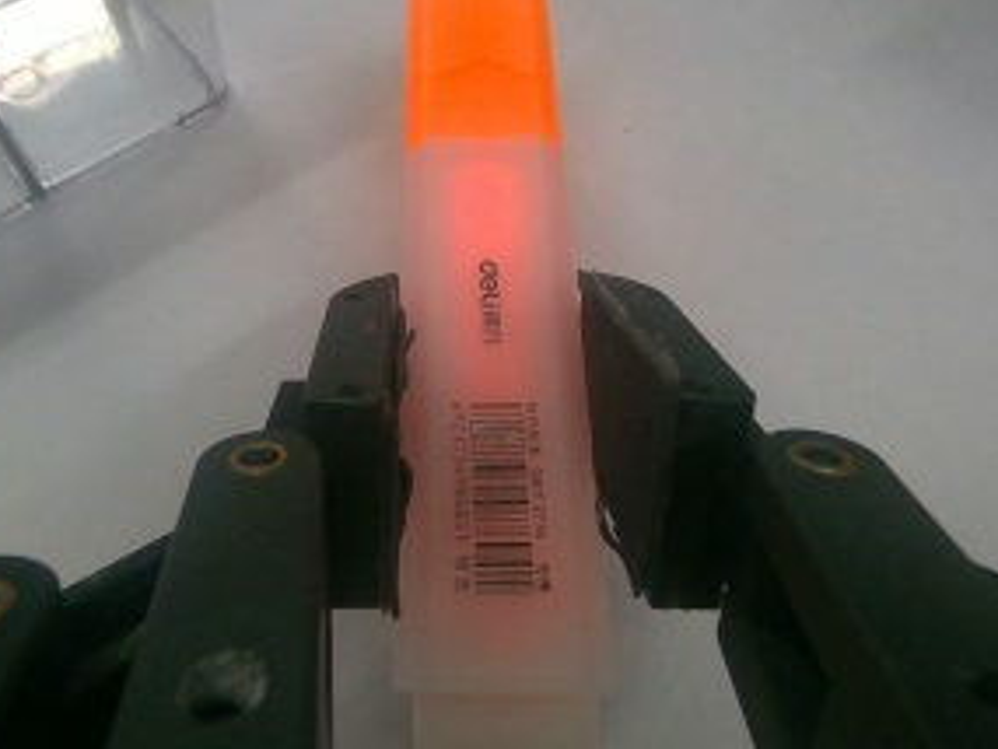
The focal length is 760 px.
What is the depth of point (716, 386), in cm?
7.3
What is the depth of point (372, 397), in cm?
7.4
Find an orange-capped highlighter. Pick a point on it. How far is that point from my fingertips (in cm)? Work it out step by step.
Where the fingertips would meet: pixel (481, 342), depth ≈ 11.2 cm
Orange-capped highlighter: pixel (502, 659), depth ≈ 7.6 cm
Ahead = object depth − fingertip depth = 7.6 − 11.2 = -3.6 cm
Right of the fingertips ≈ -0.1 cm
Down from the fingertips ≈ 3.1 cm
Straight-line distance = √(ahead² + right² + down²) = √((-3.6)² + (-0.1)² + 3.1²) = 4.8 cm
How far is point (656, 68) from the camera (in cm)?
16.2
